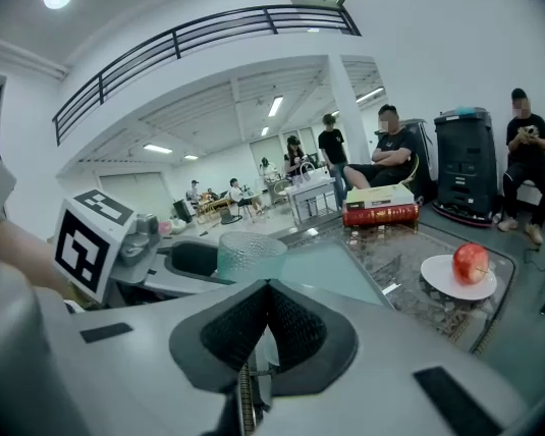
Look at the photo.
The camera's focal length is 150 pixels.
<question>Estimate depth: the spot at (161, 254). Report lengths in m. Reply in plain English.</question>
<answer>From the lens, the spot at (161, 254) is about 0.15 meters away.</answer>
<question>Estimate the distance that separates the spot at (364, 207) and the spot at (175, 140). Report lengths in m. Reply in plain English.</question>
<answer>The spot at (175, 140) lies at a distance from the spot at (364, 207) of about 4.60 meters.</answer>
<question>camera to the spot at (370, 110) distance pls
Report lengths in m. Reply in plain English.</question>
<answer>The z-distance from the camera to the spot at (370, 110) is 3.96 meters.</answer>
<question>Depth estimate for the spot at (305, 137), please. Report lengths in m. Reply in plain English.</question>
<answer>The spot at (305, 137) appears at a camera distance of 4.88 meters.</answer>
<question>Give me the range from the camera to the spot at (365, 92). Report lengths in m. Reply in plain English.</question>
<answer>Relative to the camera, the spot at (365, 92) sits at a depth of 3.45 meters.</answer>
<question>how far away is the spot at (215, 80) from the camera in this shot
Report lengths in m. Reply in plain English.</question>
<answer>Looking through the camera, the spot at (215, 80) is about 1.63 meters away.</answer>
